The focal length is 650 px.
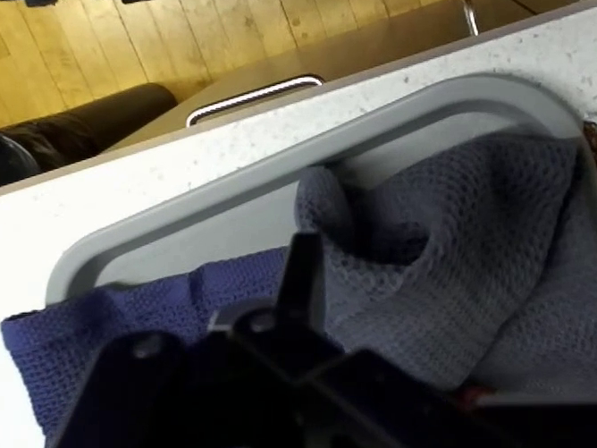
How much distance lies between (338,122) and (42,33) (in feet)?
3.66

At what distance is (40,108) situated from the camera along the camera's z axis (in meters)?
1.33

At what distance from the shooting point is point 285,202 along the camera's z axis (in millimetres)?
346

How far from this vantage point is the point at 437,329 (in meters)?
0.27

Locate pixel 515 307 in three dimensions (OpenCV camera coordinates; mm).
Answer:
(95, 37, 281)

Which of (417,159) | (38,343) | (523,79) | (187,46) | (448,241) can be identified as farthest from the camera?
(187,46)

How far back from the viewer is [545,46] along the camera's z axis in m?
0.29

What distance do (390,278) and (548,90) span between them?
13.1 cm

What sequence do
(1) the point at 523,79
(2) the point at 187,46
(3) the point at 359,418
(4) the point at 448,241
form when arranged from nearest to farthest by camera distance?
1. (3) the point at 359,418
2. (4) the point at 448,241
3. (1) the point at 523,79
4. (2) the point at 187,46

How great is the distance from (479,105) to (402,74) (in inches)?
1.59

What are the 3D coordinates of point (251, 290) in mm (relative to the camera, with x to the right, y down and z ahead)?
(-24, 35, 362)

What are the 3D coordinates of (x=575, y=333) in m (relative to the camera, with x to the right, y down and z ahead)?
(0.130, 0.051, 0.296)

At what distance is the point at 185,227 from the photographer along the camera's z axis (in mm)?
362

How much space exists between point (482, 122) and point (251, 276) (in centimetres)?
14.7

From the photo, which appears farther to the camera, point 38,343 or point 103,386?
point 38,343

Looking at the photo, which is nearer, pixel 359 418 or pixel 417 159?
pixel 359 418

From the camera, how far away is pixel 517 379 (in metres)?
0.32

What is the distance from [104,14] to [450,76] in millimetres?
1072

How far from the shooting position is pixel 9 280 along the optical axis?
15.74 inches

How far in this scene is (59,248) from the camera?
38.5 centimetres

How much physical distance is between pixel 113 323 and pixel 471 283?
211 mm

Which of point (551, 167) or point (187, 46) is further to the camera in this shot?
point (187, 46)

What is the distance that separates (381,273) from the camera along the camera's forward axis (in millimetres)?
250
